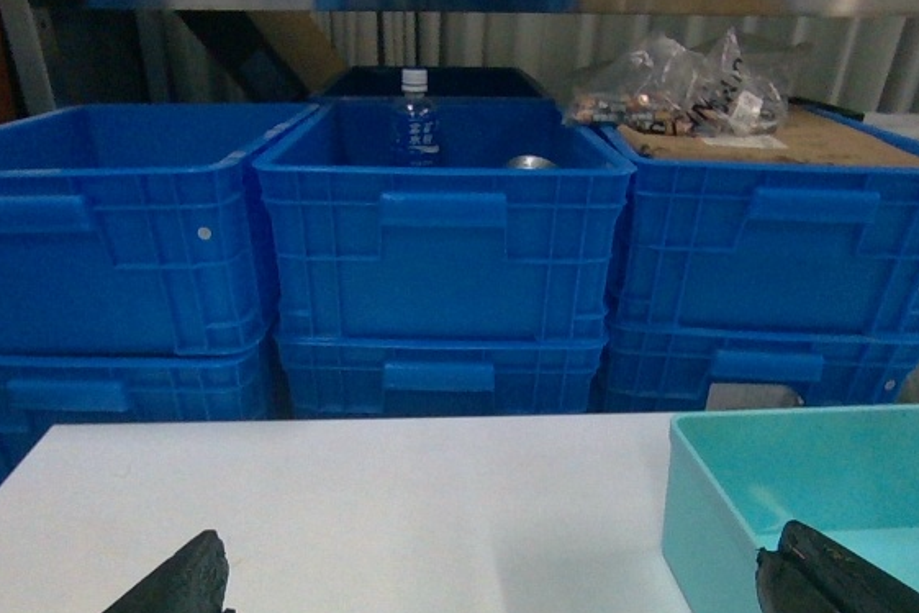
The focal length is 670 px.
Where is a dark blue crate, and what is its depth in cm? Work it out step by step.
Pixel: (729, 246)
Endpoints: (763, 330), (781, 164)
Apparent span = √((781 - 763)² + (330 - 164)²) = 167 px
Actual span ≈ 15.8 cm
Depth = focal length · actual span / apparent span = 670 · 15.8 / 167 = 63.4 cm
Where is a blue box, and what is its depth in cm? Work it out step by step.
Pixel: (470, 249)
Endpoints: (272, 221), (615, 221)
Apparent span = 615 - 272 = 343 px
Actual span ≈ 28.9 cm
Depth = focal length · actual span / apparent span = 670 · 28.9 / 343 = 56.5 cm
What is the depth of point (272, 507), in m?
0.493
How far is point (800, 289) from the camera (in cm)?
62.5
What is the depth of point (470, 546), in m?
0.456
